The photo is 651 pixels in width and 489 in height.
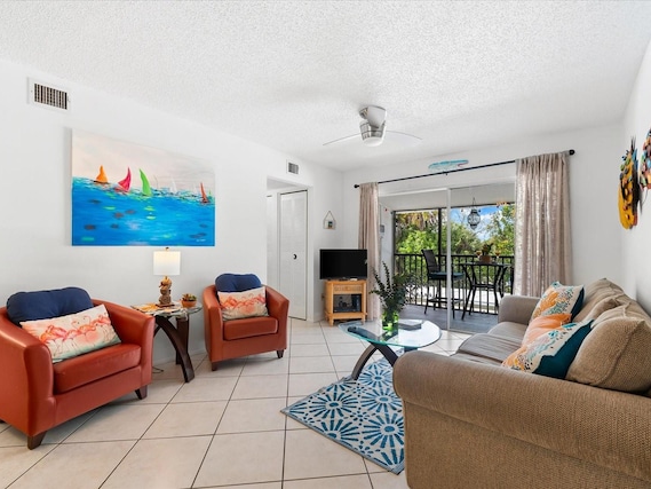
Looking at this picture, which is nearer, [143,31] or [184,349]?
[143,31]

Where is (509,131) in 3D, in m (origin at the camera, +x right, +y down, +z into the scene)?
(2.03, -1.24, 3.46)

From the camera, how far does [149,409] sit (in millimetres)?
2371

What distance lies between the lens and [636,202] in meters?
2.20

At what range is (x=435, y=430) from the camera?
1.30m

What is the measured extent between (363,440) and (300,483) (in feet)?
1.60

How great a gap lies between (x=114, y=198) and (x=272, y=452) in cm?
245

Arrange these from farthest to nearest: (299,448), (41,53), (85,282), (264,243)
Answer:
1. (264,243)
2. (85,282)
3. (41,53)
4. (299,448)

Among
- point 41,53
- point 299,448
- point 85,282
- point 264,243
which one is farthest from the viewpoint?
point 264,243

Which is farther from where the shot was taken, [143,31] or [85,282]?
[85,282]

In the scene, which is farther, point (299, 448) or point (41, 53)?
point (41, 53)

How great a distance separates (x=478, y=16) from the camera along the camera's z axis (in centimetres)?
175

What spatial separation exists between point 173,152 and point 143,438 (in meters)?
2.49

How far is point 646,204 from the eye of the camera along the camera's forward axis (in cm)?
191

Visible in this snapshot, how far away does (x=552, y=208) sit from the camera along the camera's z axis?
3.42 m

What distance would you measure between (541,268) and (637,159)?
1.62 m

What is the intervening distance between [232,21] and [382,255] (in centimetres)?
406

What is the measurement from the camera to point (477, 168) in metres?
4.09

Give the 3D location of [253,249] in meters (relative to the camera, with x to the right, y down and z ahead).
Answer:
(-0.88, 0.06, 4.07)

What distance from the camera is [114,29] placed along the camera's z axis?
2016mm

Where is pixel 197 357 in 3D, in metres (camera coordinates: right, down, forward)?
(-1.33, 1.19, 3.45)

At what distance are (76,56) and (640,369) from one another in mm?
3446

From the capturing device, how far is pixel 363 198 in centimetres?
515
